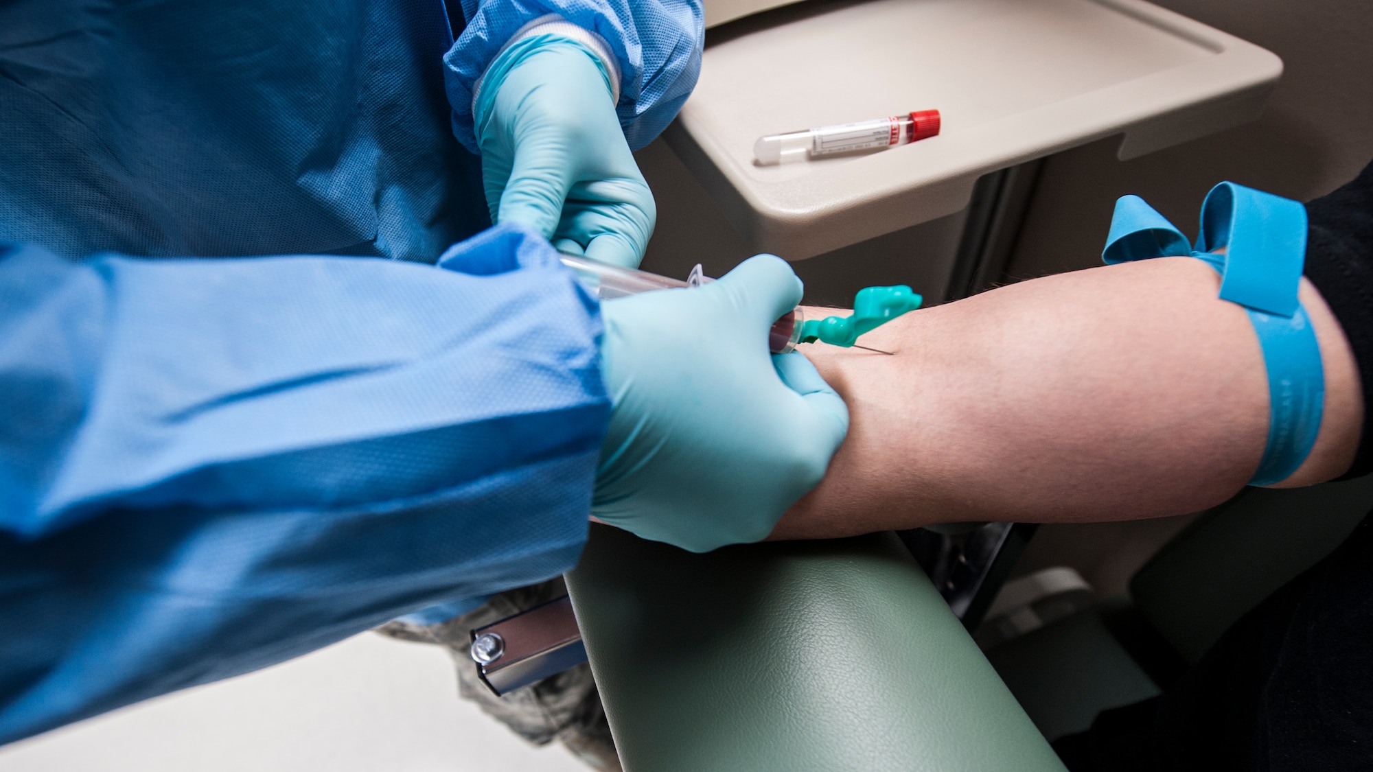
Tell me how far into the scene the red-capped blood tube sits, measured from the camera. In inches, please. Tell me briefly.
The red-capped blood tube sits about 17.3 in away.
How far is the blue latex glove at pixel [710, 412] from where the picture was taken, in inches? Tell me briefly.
11.8 in, roughly.
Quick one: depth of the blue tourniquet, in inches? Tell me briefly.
I'd say 11.7 in.
